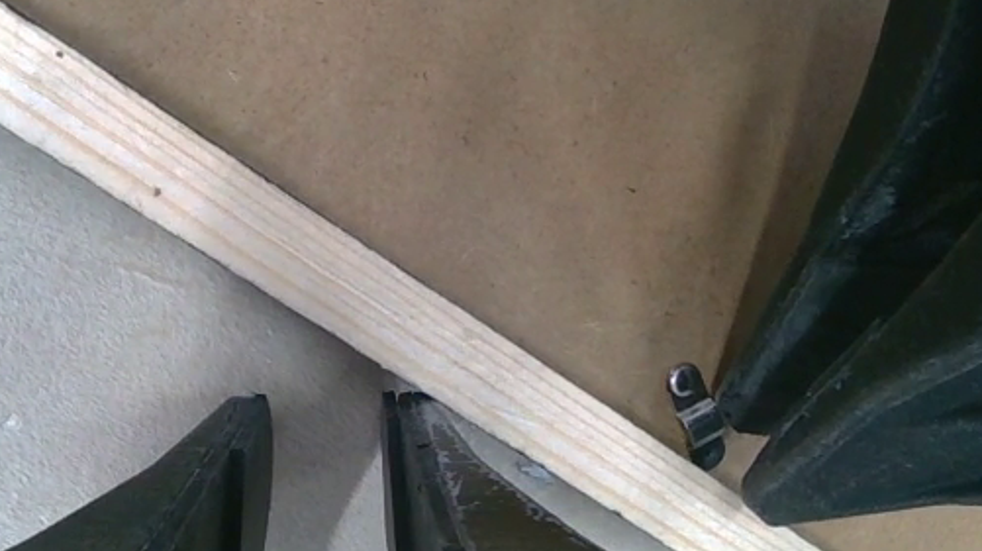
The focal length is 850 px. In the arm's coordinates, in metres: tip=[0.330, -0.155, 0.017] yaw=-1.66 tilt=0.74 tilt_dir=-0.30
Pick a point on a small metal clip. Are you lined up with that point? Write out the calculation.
Small metal clip: at (688, 391)
Spot straight below the gripper: (323, 402)
Gap right in the picture ≈ 0.070 m
Gap up in the picture ≈ 0.000 m
Picture right, in the arm's axes = (cos(yaw), sin(yaw)) = (cos(-1.66), sin(-1.66)) = (-0.089, -0.996)
Picture up, in the arm's axes = (-sin(yaw), cos(yaw)) = (0.996, -0.089)
Move = gap right * picture right + gap up * picture up = 0.070 * (-0.089, -0.996) + 0.000 * (0.996, -0.089) = (-0.006, -0.070) m
Goal = tip + move = (0.330, -0.155) + (-0.006, -0.070) = (0.324, -0.225) m
Length of the move = sqrt((-0.006)^2 + (-0.070)^2) = 0.070 m
Lined up (within 0.02 m)? 0.070 >= 0.02, so no
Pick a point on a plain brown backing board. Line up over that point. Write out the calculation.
Plain brown backing board: at (504, 8)
Spot straight below the gripper: (323, 402)
Gap right in the picture ≈ 0.030 m
Gap up in the picture ≈ 0.070 m
Picture right, in the arm's axes = (cos(yaw), sin(yaw)) = (cos(-1.66), sin(-1.66)) = (-0.089, -0.996)
Picture up, in the arm's axes = (-sin(yaw), cos(yaw)) = (0.996, -0.089)
Move = gap right * picture right + gap up * picture up = 0.030 * (-0.089, -0.996) + 0.070 * (0.996, -0.089) = (0.067, -0.036) m
Goal = tip + move = (0.330, -0.155) + (0.067, -0.036) = (0.397, -0.191) m
Length of the move = sqrt(0.067^2 + (-0.036)^2) = 0.076 m
Lined up to begin with (within 0.02 m)? 0.076 >= 0.02, so no
